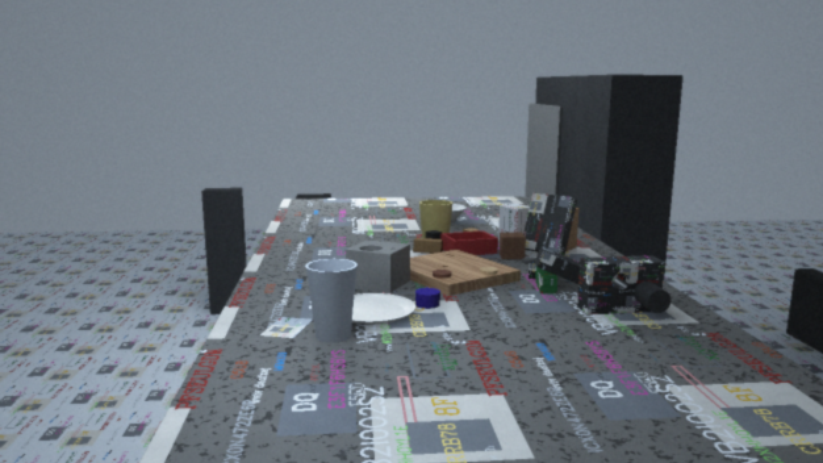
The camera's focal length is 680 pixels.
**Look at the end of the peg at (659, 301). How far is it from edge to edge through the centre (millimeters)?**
roughly 40 mm

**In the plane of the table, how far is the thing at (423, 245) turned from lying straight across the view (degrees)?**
roughly 17°

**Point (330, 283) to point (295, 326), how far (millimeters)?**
roughly 138 mm

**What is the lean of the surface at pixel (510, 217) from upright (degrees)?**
roughly 0°

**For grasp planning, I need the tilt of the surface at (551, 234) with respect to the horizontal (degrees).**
roughly 68°

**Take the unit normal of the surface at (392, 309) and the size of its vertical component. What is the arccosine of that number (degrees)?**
roughly 2°

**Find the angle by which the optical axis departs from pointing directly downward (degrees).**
roughly 78°

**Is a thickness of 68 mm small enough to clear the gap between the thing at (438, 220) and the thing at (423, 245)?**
yes

